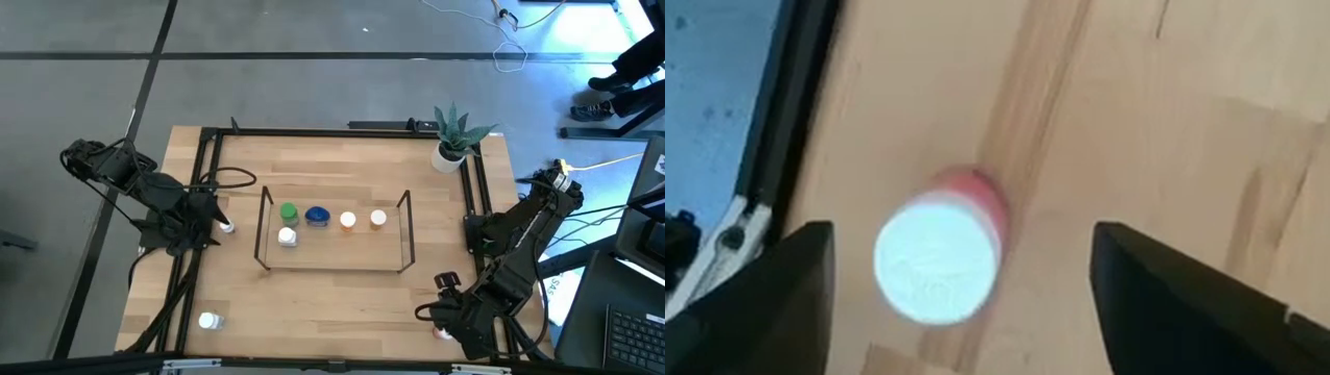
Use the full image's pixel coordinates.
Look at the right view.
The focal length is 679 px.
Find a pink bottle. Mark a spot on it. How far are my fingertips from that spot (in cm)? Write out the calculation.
Where the fingertips would meet: at (967, 252), depth: about 10.9 cm
Pink bottle: at (938, 262), depth: about 21.0 cm
Ahead = object depth - fingertip depth = 21.0 - 10.9 = 10.1 cm
Right of the fingertips: about 0.0 cm
Down from the fingertips: about 2.1 cm
Total distance = sqrt(ahead^2 + right^2 + down^2) = sqrt(10.1^2 + 0.0^2 + 2.1^2) = 10.3 cm
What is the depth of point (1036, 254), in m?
0.284
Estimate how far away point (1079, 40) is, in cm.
27.1
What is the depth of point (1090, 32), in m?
0.270
